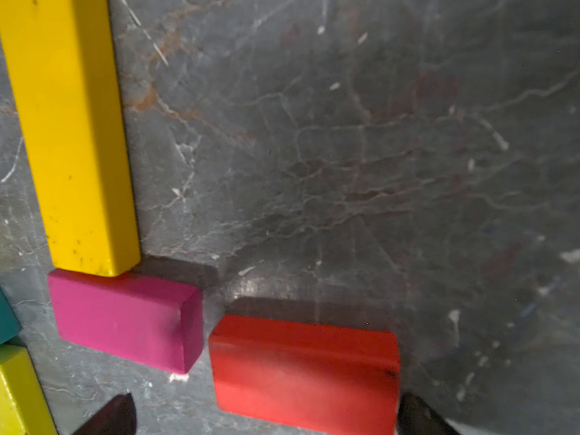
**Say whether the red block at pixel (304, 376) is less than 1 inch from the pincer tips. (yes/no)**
Yes

